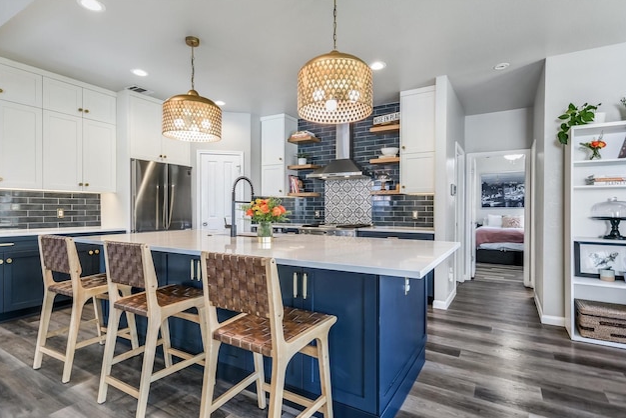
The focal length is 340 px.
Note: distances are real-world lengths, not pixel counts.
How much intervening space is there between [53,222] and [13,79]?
164 centimetres

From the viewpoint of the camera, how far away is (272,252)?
1880mm

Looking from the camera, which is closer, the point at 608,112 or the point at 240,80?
the point at 608,112

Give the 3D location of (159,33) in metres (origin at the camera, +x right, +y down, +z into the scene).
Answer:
(-1.30, -1.49, 2.84)

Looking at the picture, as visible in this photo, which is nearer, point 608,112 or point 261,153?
point 608,112

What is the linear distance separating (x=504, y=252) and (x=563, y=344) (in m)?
4.30

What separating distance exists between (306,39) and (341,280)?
225 centimetres

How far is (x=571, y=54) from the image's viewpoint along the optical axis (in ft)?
10.4

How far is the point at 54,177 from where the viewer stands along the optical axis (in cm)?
381

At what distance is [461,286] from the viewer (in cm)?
493

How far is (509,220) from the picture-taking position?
8.15 meters

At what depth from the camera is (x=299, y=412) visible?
187cm

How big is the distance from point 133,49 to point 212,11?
109 centimetres

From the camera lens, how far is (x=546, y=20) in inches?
103

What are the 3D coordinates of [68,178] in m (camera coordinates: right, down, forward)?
(-2.87, -0.36, 3.93)

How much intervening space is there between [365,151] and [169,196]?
9.46ft

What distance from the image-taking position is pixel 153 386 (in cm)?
211

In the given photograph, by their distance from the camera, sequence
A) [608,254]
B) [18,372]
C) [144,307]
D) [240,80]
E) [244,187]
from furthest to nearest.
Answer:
[244,187] > [240,80] > [608,254] > [18,372] > [144,307]

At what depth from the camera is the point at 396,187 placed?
4.60m

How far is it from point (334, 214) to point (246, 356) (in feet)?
11.0

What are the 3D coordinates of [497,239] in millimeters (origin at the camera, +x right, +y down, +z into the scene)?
(3921, 647, 7114)

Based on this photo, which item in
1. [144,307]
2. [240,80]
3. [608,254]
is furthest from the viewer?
[240,80]

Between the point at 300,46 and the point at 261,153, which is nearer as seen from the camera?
the point at 300,46
